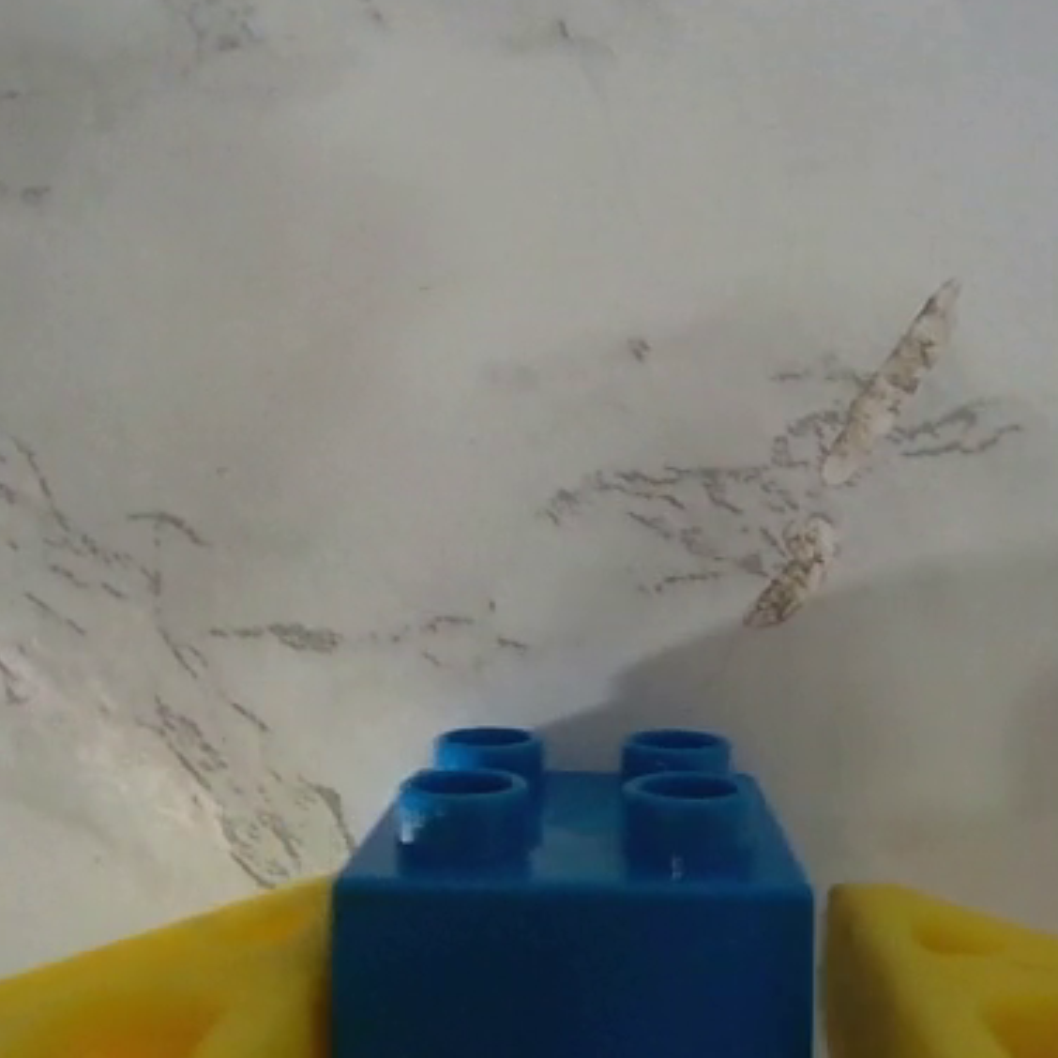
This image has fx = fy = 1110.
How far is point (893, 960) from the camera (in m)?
0.075
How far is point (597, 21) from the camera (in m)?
0.103
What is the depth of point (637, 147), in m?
0.102
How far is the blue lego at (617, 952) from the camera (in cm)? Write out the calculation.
Real size ≈ 3.1 cm
Opposite edges: (333, 952), (811, 952)
Apparent size = 811 - 333 = 478 px
Distance = focal length * real size / apparent size = 1110 * 3.1 / 478 = 7.2 cm
